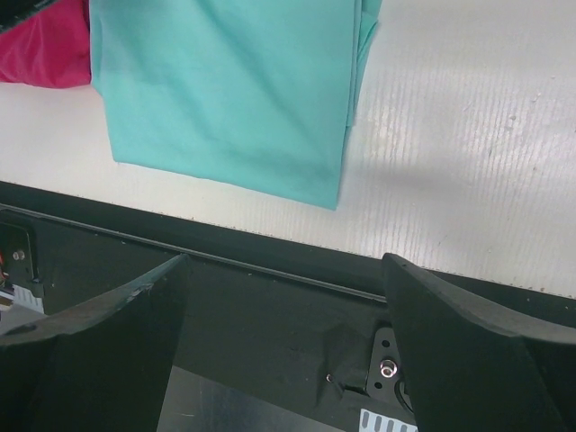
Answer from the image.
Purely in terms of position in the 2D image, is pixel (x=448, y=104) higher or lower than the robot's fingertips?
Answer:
higher
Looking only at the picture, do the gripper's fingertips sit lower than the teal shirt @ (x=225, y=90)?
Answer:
yes
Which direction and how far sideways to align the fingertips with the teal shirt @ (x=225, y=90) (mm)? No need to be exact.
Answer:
left: 47
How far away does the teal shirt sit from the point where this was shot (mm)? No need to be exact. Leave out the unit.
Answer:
264
